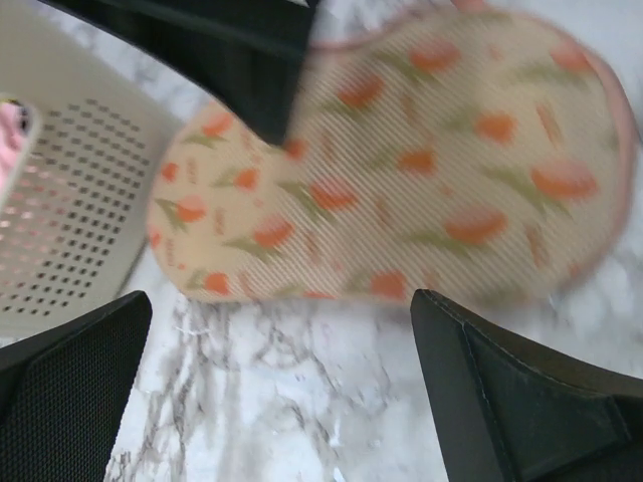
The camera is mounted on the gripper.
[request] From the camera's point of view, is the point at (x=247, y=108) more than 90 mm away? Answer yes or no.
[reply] Yes.
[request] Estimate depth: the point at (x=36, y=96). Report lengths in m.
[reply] Approximately 0.273 m.
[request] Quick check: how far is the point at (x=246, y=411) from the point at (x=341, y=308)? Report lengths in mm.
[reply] Approximately 99 mm.
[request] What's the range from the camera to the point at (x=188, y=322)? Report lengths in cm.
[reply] Approximately 34.5 cm.
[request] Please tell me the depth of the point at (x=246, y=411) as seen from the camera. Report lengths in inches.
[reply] Approximately 11.8 in.
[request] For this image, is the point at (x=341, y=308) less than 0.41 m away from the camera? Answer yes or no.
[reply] Yes.
